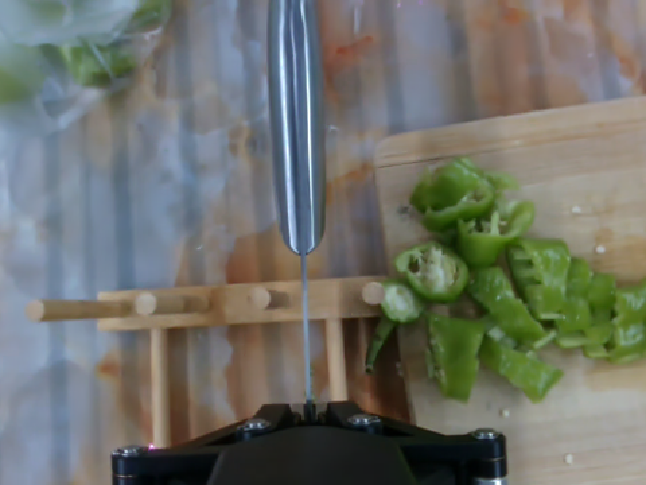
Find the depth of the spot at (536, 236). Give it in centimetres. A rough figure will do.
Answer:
32 centimetres
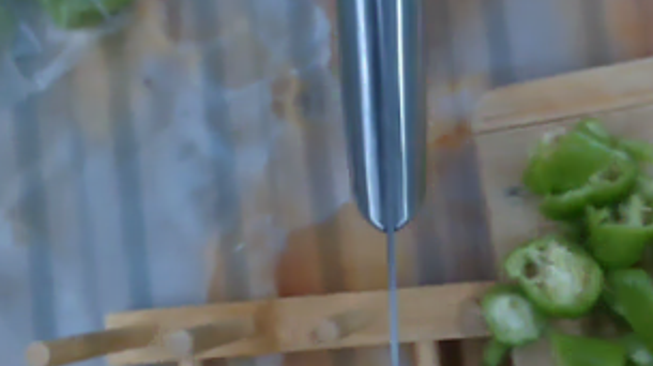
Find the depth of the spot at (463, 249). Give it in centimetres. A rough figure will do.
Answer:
39 centimetres
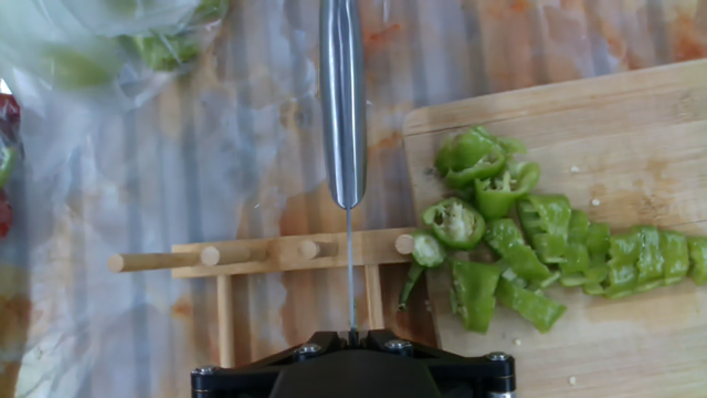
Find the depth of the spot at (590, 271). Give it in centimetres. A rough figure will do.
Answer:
29 centimetres
